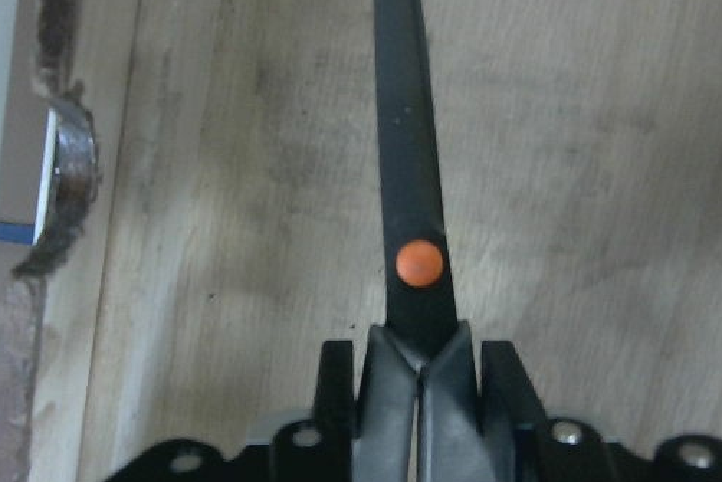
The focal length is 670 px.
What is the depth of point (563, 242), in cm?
20.3
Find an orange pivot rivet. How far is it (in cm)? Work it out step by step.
Position in the image: (420, 261)
Endpoints: (419, 239), (419, 287)
Size in pixels = 287 − 239 = 48 px
Actual size ≈ 1.0 cm
Distance = focal length × actual size / size in pixels = 670 × 1.0 / 48 = 14.0 cm
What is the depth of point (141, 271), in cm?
18.4
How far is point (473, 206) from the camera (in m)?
0.201
